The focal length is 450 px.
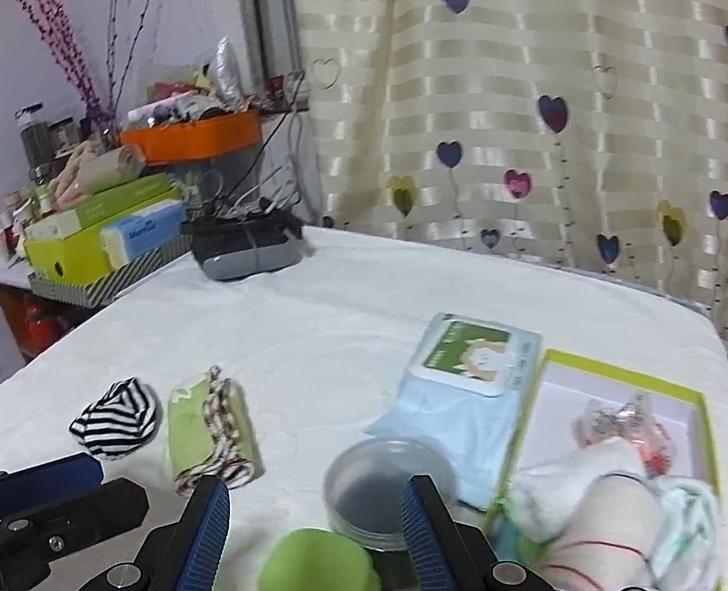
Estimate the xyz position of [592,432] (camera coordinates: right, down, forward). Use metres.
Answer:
(0.159, 0.086, 0.274)

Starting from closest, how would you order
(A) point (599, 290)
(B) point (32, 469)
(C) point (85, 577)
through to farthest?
1. (B) point (32, 469)
2. (C) point (85, 577)
3. (A) point (599, 290)

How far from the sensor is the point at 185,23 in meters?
0.879

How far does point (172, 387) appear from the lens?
0.383 meters

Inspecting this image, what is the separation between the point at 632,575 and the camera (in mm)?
152

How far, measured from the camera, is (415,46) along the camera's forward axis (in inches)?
25.88

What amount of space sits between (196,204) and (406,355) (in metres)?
0.659

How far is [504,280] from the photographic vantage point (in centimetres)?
54.4

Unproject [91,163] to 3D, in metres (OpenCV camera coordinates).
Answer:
(-0.500, -0.273, 0.724)

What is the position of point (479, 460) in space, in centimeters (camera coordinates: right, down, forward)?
(6.8, 9.2, 24.3)

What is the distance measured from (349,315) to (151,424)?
0.769ft

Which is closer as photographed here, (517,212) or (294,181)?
(517,212)

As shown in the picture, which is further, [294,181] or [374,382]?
[294,181]

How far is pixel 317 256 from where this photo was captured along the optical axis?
0.628 metres

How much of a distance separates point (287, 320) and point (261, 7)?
78.5 centimetres

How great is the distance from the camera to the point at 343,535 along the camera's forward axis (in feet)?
0.630

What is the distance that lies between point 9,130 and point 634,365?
1396mm

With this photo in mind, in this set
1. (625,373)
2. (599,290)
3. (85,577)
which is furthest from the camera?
(599,290)

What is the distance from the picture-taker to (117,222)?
629mm

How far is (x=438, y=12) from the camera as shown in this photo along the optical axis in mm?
619

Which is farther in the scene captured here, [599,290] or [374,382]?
[599,290]

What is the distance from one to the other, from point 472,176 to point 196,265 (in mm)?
461

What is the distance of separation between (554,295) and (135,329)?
494 mm
